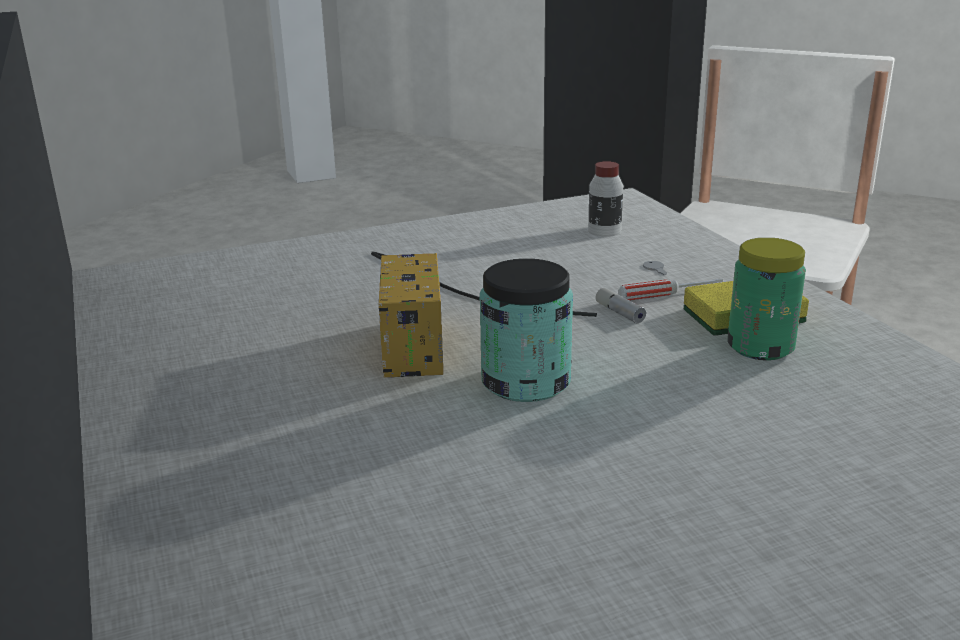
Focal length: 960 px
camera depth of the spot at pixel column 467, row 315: 41.6 inches.
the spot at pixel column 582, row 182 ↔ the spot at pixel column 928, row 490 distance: 106.7 inches.
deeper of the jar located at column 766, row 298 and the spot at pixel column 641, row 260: The spot at pixel column 641, row 260.
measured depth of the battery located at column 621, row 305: 40.9 inches.
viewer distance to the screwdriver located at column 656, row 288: 42.7 inches.
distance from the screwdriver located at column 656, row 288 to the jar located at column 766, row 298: 7.2 inches.
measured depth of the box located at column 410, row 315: 35.6 inches.
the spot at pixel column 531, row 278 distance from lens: 33.8 inches.
